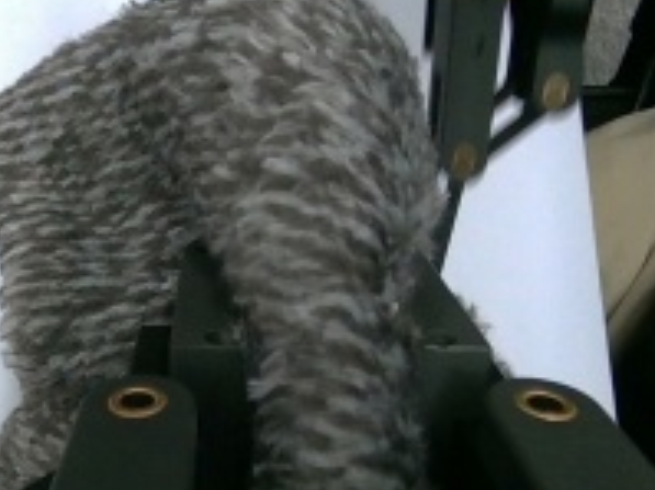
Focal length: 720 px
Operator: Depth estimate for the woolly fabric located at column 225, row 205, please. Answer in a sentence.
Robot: The estimated depth of the woolly fabric located at column 225, row 205 from the camera is 3.3 in.
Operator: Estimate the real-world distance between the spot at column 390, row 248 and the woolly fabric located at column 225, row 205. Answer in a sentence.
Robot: The Euclidean distance from the spot at column 390, row 248 to the woolly fabric located at column 225, row 205 measures 0.8 in.
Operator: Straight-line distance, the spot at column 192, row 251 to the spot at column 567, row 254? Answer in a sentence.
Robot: The distance separating the spot at column 192, row 251 and the spot at column 567, row 254 is roughly 8.6 in.
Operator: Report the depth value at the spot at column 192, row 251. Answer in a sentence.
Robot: The spot at column 192, row 251 is at a depth of 3.7 in.
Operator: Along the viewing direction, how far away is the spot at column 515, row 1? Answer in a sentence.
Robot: In camera coordinates, the spot at column 515, row 1 has a depth of 6.3 in.
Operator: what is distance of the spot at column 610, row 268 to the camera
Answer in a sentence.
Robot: The spot at column 610, row 268 sits 15.5 in from the camera.
